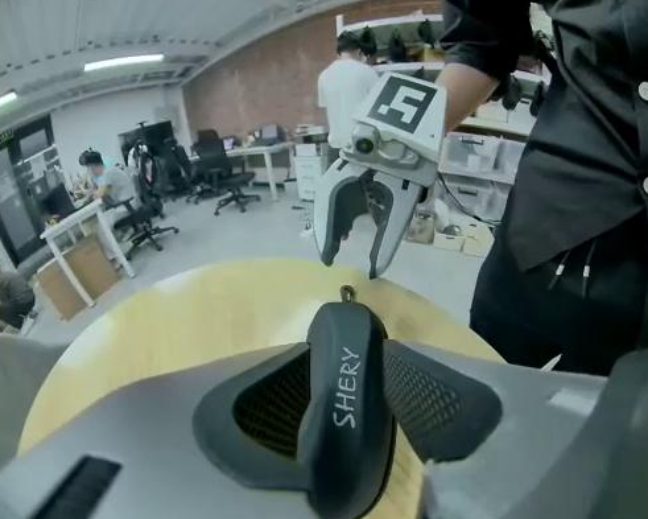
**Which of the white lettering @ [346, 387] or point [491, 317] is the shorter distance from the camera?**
white lettering @ [346, 387]

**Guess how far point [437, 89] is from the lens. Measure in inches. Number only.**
4.8

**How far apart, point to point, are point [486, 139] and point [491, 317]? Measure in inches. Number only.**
60.8

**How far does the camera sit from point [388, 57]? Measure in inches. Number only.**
46.9

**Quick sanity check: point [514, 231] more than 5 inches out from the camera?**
Yes.

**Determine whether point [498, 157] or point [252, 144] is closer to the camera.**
point [498, 157]

